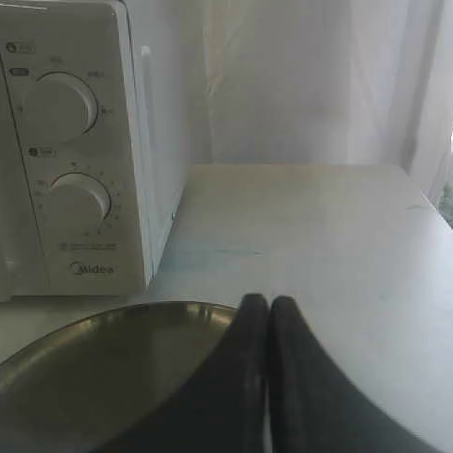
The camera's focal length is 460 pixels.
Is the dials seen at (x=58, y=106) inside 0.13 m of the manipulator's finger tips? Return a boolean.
False

